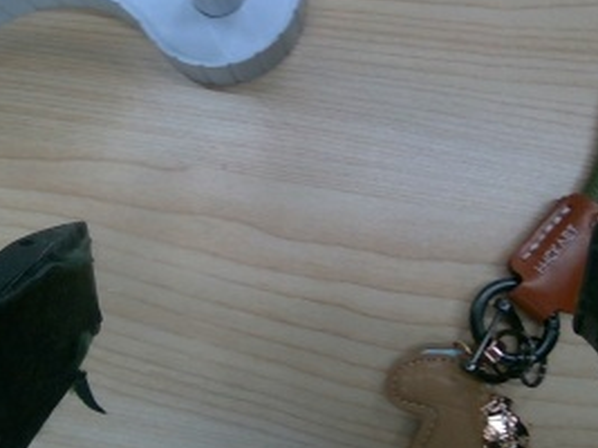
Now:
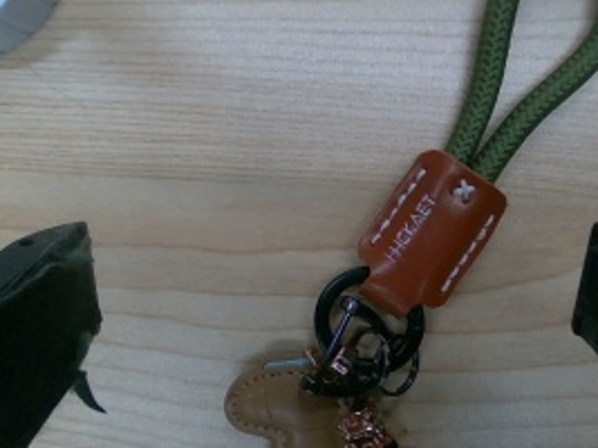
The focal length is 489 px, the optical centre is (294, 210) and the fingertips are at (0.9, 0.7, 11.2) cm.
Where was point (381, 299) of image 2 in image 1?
[528, 305]
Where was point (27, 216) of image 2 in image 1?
[234, 209]
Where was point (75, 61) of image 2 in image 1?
[294, 96]
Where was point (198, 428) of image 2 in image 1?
[350, 405]
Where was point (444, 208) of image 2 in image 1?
[586, 236]
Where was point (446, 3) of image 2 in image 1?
[585, 93]
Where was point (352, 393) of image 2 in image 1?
[497, 380]
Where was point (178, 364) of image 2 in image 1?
[341, 345]
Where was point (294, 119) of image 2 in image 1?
[462, 161]
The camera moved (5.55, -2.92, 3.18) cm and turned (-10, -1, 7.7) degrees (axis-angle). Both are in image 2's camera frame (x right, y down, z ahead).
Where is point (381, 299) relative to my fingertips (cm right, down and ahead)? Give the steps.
In image 1: (528, 305)
Lens distortion: small
With the camera's turn undone = (528, 305) rotated by (10, 1, -7.7) degrees = (540, 187)
Disparity in x = 540 - 381 = 159 px
Pixels from centre = 540 - 294 = 246 px
Depth = (focal length · move right - pixels from centre · move ahead) / disparity = (489 · 5.55 - 246 · 3.18) / 159 = (2713.95 - 782.28) / 159 = 1931.67 / 159 = 12.1 cm
Right of the camera = (x - centre x) · depth / focal length = (381 - 294) · 12.1 / 489 = 2.2 cm
Down from the camera = (y - centre y) · depth / focal length = (299 - 210) · 12.1 / 489 = 2.2 cm
From the fingertips = (right, down, depth) - fingertips = (2.2, 2.2, 12.1) - (0.9, 0.7, 11.2) = (1.3, 1.5, 0.9) cm
Between the fingers? maybe
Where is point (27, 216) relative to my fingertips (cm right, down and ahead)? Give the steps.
In image 1: (234, 209)
Lens distortion: small
With the camera's turn undone = (234, 209) rotated by (10, 1, -7.7) degrees = (236, 131)
Disparity in x = 236 - 27 = 209 px
Pixels from centre = 236 - 294 = -58 px
Depth = (focal length · move right - pixels from centre · move ahead) / disparity = (489 · 5.55 - (-58) · 3.18) / 209 = (2713.95 - (-184.44)) / 209 = 2898.39 / 209 = 13.9 cm
Right of the camera = (x - centre x) · depth / focal length = (27 - 294) · 13.9 / 489 = -7.6 cm
Down from the camera = (y - centre y) · depth / focal length = (216 - 210) · 13.9 / 489 = 0.2 cm
From the fingertips = (right, down, depth) - fingertips = (-7.6, 0.2, 13.9) - (0.9, 0.7, 11.2) = (-8.5, -0.5, 2.7) cm
Between the fingers? no
